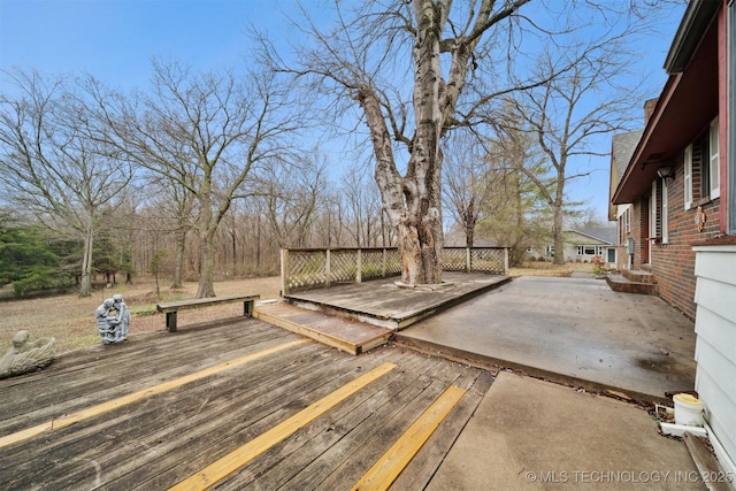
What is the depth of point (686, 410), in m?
1.60
